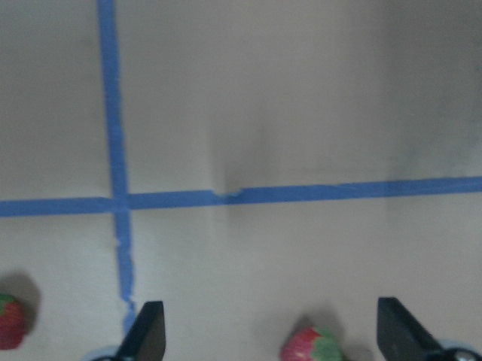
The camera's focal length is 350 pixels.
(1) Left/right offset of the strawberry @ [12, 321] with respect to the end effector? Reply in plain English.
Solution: To line the gripper up with the strawberry @ [12, 321], it needs to move 0.142 metres left.
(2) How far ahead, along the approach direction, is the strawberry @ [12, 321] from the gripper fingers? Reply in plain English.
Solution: Ignoring sideways offset, the strawberry @ [12, 321] is ahead of the fingertips along the tool axis by 0.032 metres.
